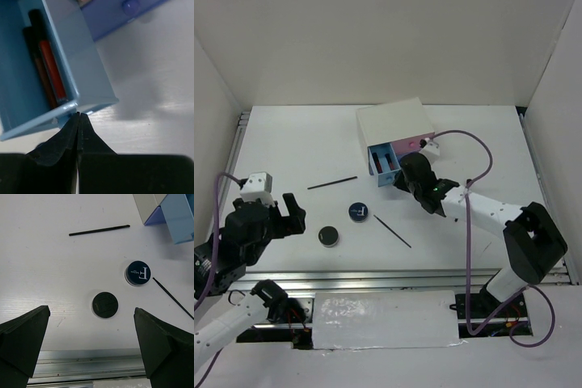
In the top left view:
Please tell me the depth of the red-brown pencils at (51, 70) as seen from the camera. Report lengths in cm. Approximately 20.2 cm.
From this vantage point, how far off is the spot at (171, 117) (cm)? Approximately 24.1 cm.
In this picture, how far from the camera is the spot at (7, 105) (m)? Approximately 0.163 m.
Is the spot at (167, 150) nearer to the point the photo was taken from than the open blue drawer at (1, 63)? No.
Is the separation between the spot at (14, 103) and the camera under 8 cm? No.
